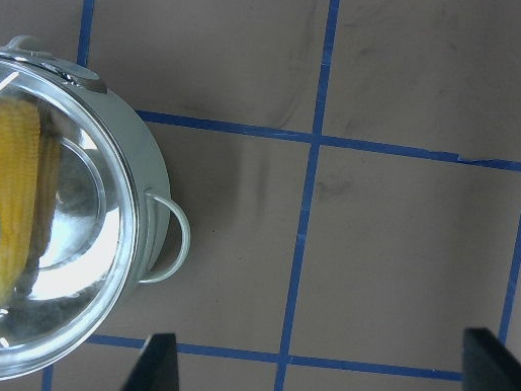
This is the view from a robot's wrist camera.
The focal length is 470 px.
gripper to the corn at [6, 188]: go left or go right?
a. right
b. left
b.
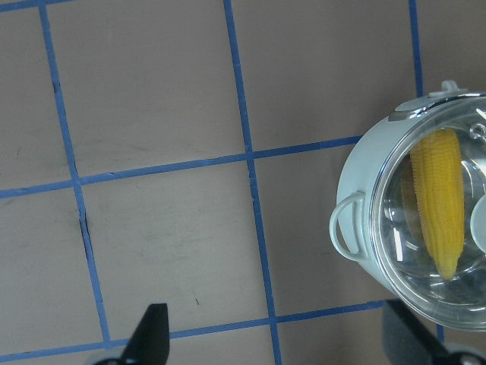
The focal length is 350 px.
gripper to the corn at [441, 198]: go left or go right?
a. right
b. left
a.
